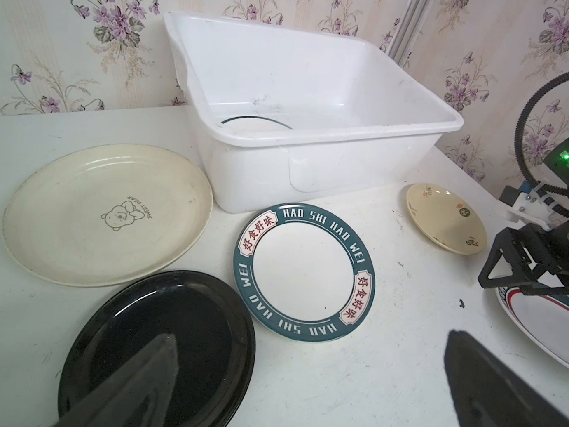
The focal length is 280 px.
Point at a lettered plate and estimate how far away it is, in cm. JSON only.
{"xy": [303, 268], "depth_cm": 35.6}
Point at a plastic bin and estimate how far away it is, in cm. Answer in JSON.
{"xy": [311, 118], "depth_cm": 61.4}
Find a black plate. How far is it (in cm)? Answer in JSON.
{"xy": [185, 304], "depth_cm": 28.2}
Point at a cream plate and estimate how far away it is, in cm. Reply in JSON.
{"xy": [446, 218], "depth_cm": 51.2}
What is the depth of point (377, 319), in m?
0.342
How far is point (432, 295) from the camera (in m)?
0.389
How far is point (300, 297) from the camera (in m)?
0.329
